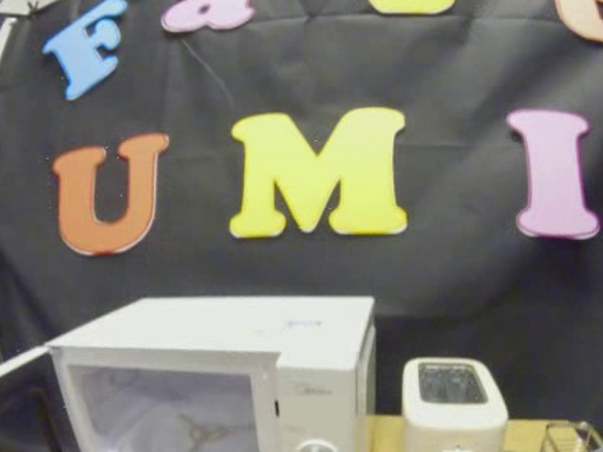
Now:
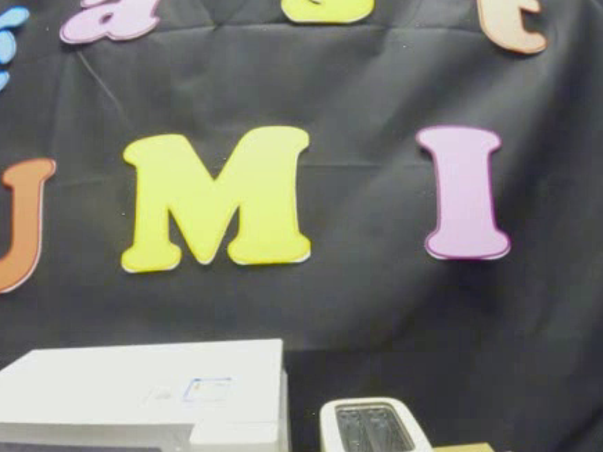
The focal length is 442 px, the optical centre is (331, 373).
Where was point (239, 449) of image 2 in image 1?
[319, 375]
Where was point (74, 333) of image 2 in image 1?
[182, 288]
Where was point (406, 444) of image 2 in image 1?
[481, 398]
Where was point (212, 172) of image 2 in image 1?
[315, 148]
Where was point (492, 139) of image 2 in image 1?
[580, 123]
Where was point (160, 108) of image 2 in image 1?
[263, 91]
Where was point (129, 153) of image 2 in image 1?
[237, 130]
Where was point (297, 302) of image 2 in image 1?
[394, 271]
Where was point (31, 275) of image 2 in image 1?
[144, 237]
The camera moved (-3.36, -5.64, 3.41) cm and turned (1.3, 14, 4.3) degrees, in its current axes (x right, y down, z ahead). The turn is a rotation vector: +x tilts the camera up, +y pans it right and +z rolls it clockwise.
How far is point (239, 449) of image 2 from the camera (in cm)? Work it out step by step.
Match in image 1: (319, 375)
Lens distortion: too large to triangulate
Depth ~ 37.1 cm
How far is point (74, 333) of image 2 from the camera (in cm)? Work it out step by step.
Match in image 1: (182, 288)
Lens distortion: too large to triangulate
Depth ~ 77.2 cm
